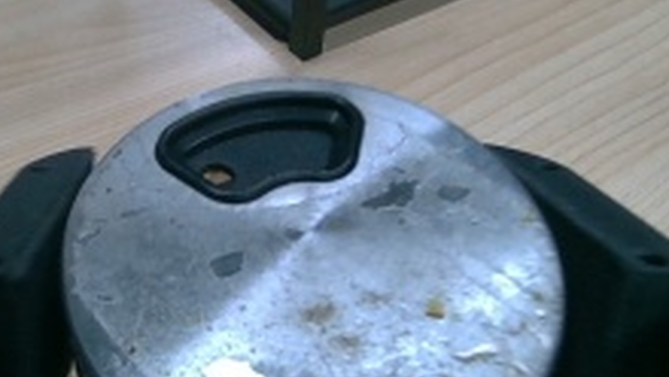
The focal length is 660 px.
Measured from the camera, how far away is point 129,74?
29.9 centimetres

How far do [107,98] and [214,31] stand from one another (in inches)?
2.85

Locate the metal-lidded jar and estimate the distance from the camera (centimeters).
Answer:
(311,293), 7.3 centimeters

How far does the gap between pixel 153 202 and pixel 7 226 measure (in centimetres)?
1.8

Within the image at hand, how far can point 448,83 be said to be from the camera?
31.1cm

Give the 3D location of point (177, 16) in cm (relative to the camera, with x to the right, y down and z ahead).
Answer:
(-8.2, -9.1, 33.7)

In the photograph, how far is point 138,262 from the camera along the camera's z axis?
74 millimetres

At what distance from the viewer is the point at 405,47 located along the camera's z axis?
0.33m

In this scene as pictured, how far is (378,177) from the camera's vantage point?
0.09 meters

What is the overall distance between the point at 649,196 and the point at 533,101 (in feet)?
0.20

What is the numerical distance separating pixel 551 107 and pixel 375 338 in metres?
0.26

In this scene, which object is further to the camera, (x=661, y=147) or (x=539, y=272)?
(x=661, y=147)

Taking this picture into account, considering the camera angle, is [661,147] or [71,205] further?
[661,147]

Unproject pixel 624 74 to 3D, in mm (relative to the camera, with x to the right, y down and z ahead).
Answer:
(131, -53, 328)

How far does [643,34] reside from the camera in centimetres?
35.3

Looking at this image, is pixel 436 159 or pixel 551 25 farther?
pixel 551 25

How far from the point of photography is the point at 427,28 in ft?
1.12

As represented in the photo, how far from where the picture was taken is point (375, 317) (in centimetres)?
7.2
